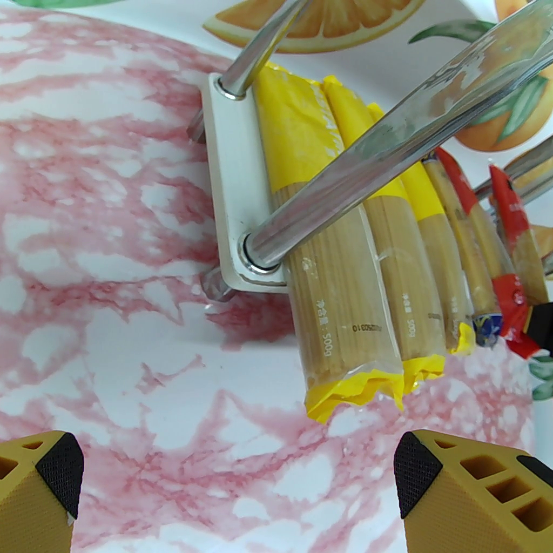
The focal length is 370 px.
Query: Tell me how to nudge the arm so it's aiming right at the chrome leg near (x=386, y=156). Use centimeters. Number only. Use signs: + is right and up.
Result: 6.3, 6.8
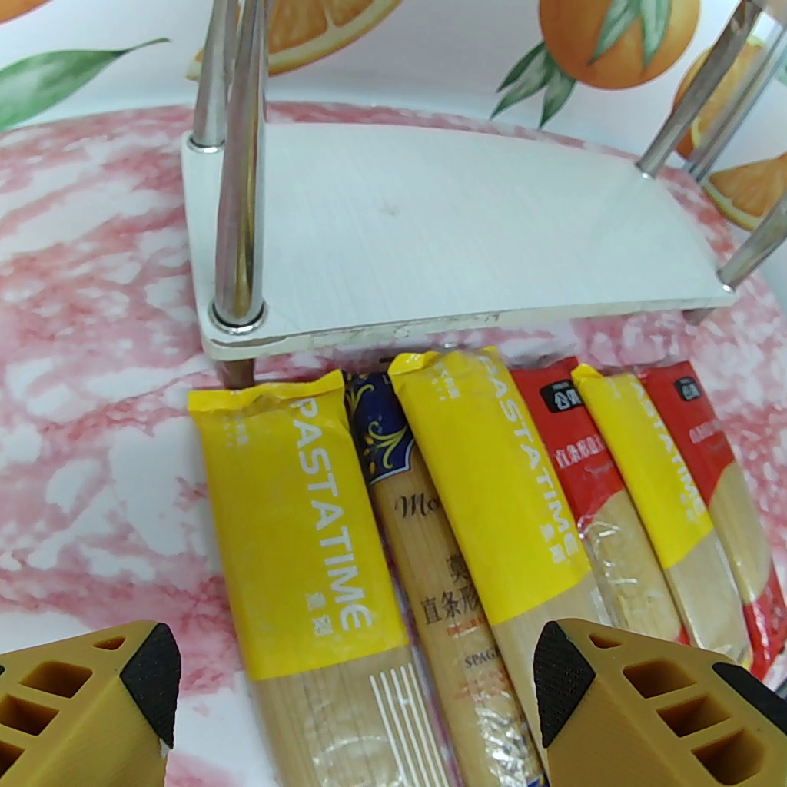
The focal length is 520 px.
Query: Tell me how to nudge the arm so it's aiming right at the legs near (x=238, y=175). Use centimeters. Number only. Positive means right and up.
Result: -3.1, 7.5
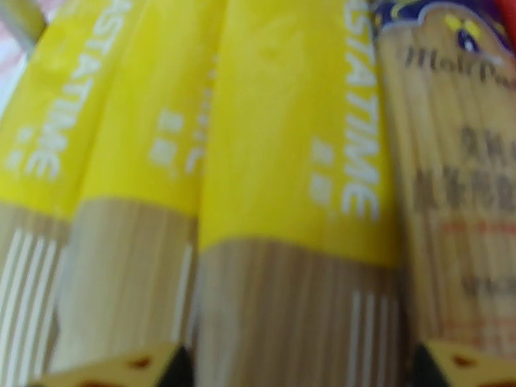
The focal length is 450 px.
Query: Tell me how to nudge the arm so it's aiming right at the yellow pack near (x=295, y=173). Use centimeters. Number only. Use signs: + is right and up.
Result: -0.4, 1.1
